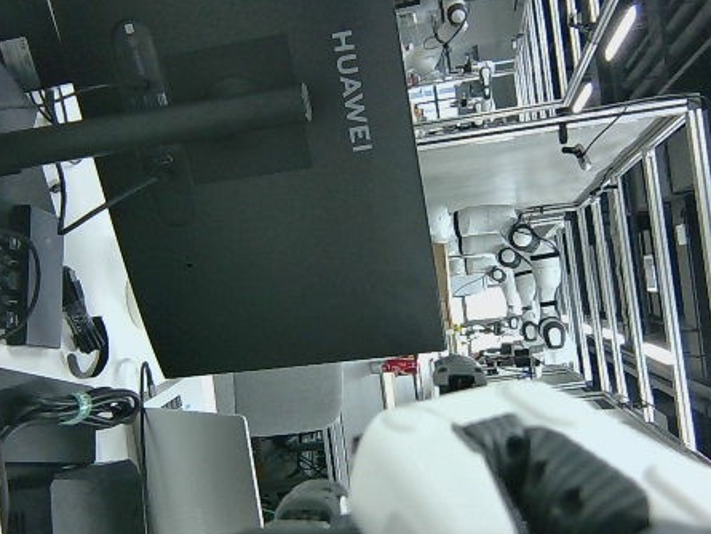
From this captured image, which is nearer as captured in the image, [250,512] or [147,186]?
[147,186]

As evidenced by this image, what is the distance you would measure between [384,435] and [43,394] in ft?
2.37

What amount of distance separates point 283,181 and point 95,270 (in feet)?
1.09

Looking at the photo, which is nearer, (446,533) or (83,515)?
(446,533)

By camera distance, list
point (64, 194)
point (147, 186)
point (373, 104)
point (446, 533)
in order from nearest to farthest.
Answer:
point (446, 533)
point (373, 104)
point (147, 186)
point (64, 194)

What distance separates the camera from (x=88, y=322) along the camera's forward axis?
34.27 inches

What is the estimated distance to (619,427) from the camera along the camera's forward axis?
10.7 centimetres

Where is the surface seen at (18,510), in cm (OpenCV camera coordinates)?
(-31.1, 22.5, 68.9)

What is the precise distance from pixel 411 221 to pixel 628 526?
2.105 ft

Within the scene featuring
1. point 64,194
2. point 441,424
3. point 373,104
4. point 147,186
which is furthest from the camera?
point 64,194

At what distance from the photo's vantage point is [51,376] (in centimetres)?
79.6

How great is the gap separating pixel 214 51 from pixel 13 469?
1.425 ft

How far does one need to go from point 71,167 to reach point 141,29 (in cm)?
27.2

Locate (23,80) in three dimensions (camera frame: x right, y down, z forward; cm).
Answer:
(-34.6, -19.3, 80.0)

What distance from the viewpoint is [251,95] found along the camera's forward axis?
667 millimetres

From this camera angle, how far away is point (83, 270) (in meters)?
0.91

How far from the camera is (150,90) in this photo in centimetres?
70.1

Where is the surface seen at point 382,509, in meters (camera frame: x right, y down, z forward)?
(0.004, 0.033, 0.098)

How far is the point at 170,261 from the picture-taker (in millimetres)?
807

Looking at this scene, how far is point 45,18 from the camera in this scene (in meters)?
0.77

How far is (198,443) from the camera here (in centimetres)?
89.5

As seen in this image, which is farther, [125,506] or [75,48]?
[125,506]

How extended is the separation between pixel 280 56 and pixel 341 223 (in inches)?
6.49
